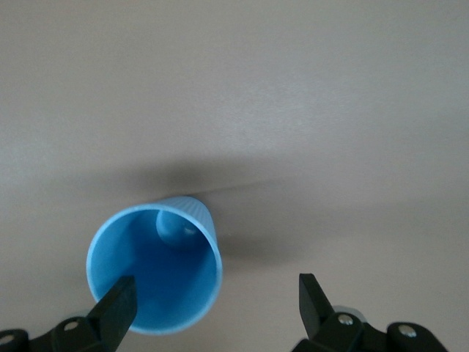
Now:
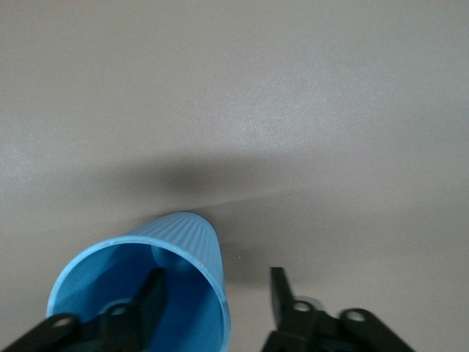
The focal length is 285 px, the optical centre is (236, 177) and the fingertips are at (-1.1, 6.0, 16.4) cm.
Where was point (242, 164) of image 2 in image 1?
[234, 158]
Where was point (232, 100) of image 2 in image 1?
[226, 104]
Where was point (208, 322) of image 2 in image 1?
[204, 277]
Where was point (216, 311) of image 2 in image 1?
[211, 272]
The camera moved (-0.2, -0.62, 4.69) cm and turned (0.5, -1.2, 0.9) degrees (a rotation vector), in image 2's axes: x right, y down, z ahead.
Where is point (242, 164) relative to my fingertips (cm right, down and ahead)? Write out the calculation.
Match in image 1: (234, 158)
Lens distortion: small
Without the rotation = (234, 158) rotated by (-0.5, 1.2, -0.9) degrees = (240, 160)
Shift in y = 160 - 164 = -4 px, too small to triangulate
Depth ≈ 22.6 cm
Right of the camera = (x - centre x) * depth / focal length = (242 - 236) * 22.6 / 285 = 0.5 cm
Down from the camera = (y - centre y) * depth / focal length = (164 - 177) * 22.6 / 285 = -1.0 cm
Offset = (right, down, depth) - fingertips = (0.5, -1.0, 22.6) - (-1.1, 6.0, 16.4) = (1.6, -7.0, 6.2) cm
If I closed now, would that point be between the fingertips? no
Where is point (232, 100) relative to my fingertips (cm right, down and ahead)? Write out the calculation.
Match in image 1: (226, 104)
Lens distortion: small
Without the rotation = (226, 104) rotated by (-0.5, 1.2, -0.9) degrees = (231, 107)
Shift in y = 107 - 100 = 7 px, too small to triangulate
Depth ≈ 22.1 cm
Right of the camera = (x - centre x) * depth / focal length = (232 - 236) * 22.1 / 285 = -0.3 cm
Down from the camera = (y - centre y) * depth / focal length = (100 - 177) * 22.1 / 285 = -6.0 cm
Offset = (right, down, depth) - fingertips = (-0.3, -6.0, 22.1) - (-1.1, 6.0, 16.4) = (0.8, -12.0, 5.7) cm
If I closed now, would that point be between the fingertips? no
